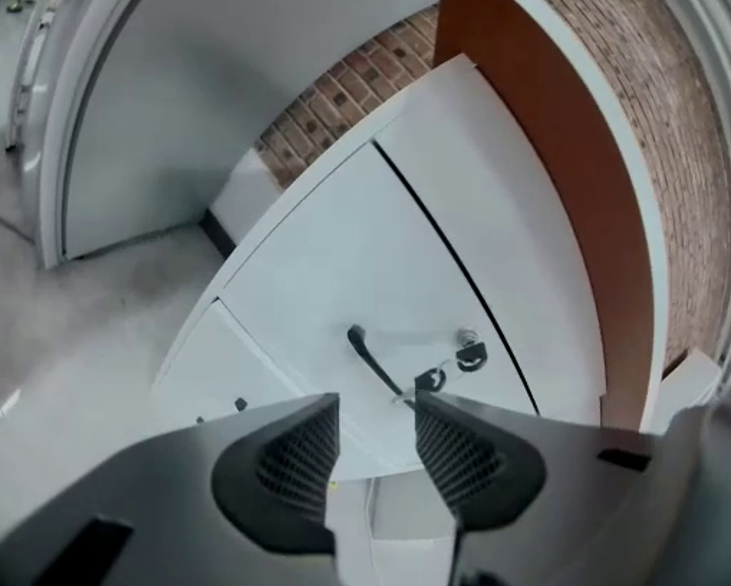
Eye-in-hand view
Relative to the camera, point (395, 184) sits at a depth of 120 mm.
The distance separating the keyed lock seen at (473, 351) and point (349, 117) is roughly 690 mm.
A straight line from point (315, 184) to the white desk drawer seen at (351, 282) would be 68 mm long.
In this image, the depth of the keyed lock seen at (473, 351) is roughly 126 mm.
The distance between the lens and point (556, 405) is 154 mm.
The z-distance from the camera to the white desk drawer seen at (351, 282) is 148 mm.
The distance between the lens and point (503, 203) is 109 mm.
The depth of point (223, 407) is 287 mm.
